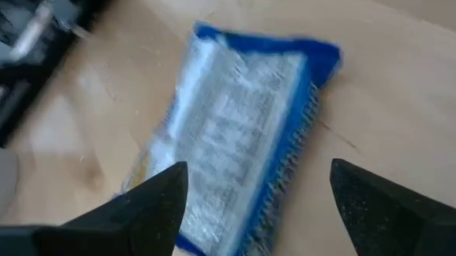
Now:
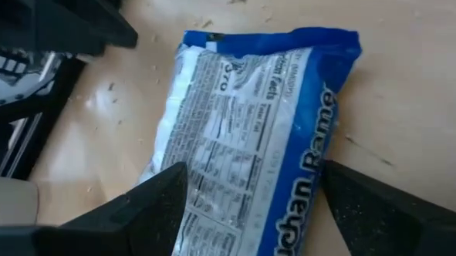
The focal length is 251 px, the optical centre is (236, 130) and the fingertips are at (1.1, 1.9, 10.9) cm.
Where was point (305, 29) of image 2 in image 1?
[302, 41]
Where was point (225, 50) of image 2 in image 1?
[232, 46]
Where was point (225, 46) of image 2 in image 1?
[235, 43]
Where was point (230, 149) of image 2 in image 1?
[239, 126]
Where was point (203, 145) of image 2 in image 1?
[214, 121]
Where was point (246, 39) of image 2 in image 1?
[253, 40]
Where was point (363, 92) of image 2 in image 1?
[340, 91]
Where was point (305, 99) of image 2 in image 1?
[298, 92]
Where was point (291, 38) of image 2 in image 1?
[290, 45]
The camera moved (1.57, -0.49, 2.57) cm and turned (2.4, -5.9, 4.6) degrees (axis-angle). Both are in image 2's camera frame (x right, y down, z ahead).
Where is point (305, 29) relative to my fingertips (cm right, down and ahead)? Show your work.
Match in image 1: (302, 41)
Lens distortion: small
Without the rotation = (302, 41) rotated by (-2.4, 5.9, -4.6) degrees = (322, 44)
Disparity in x = 322 - 305 = 17 px
Pixels from centre = 322 - 236 = 86 px
Depth = (focal length * move right - pixels from centre * move ahead) / disparity = (251 * 1.57 - 86 * 2.57) / 17 = (394.07 - 221.02) / 17 = 173.05 / 17 = 10.2 cm
Right of the camera = (x - centre x) * depth / focal length = (305 - 236) * 10.2 / 251 = 2.8 cm
Down from the camera = (y - centre y) * depth / focal length = (29 - 130) * 10.2 / 251 = -4.1 cm
Offset = (right, down, depth) - fingertips = (2.8, -4.1, 10.2) - (1.1, 1.9, 10.9) = (1.7, -6.0, -0.7) cm
Is that point where the fingertips would close? no
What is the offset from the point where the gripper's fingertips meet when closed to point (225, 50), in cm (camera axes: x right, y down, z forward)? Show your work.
Match in image 1: (232, 46)
Lens distortion: small
Without the rotation = (232, 46) rotated by (-2.4, 5.9, -4.6) degrees = (252, 57)
Disparity in x = 252 - 225 = 27 px
Pixels from centre = 252 - 236 = 16 px
Depth = (focal length * move right - pixels from centre * move ahead) / disparity = (251 * 1.57 - 16 * 2.57) / 27 = (394.07 - 41.12) / 27 = 352.95 / 27 = 13.1 cm
Right of the camera = (x - centre x) * depth / focal length = (225 - 236) * 13.1 / 251 = -0.6 cm
Down from the camera = (y - centre y) * depth / focal length = (50 - 130) * 13.1 / 251 = -4.2 cm
Offset = (right, down, depth) - fingertips = (-0.6, -4.2, 13.1) - (1.1, 1.9, 10.9) = (-1.7, -6.1, 2.2) cm
Is that point where the fingertips would close? no
